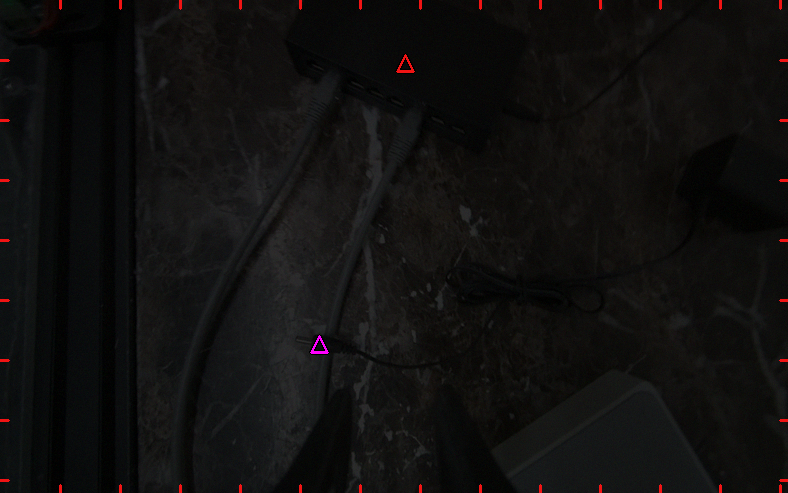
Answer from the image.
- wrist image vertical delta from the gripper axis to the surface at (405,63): 10 cm up.
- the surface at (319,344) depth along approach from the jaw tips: 6 cm.
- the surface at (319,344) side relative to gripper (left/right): Left.
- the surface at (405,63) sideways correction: 1 cm to the right.
